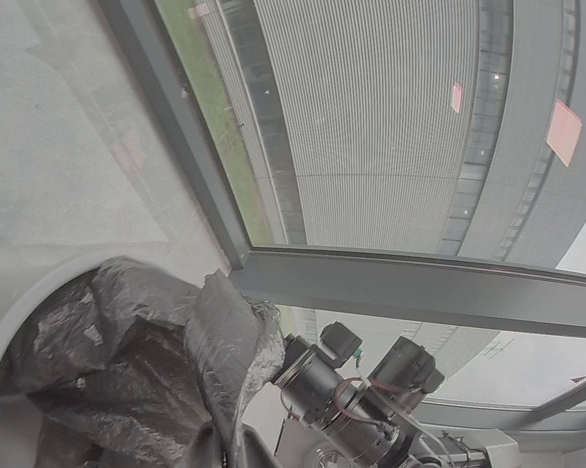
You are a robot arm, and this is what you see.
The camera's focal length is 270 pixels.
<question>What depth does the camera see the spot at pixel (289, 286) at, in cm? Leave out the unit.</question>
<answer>71.6</answer>
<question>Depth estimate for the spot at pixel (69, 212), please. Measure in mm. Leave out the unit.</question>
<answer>298</answer>
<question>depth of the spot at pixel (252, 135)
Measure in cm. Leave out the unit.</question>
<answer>58.2</answer>
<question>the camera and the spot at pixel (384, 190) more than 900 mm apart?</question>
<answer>No.</answer>
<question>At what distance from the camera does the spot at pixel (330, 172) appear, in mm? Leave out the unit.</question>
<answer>626</answer>
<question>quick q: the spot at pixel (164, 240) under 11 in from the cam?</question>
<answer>No.</answer>
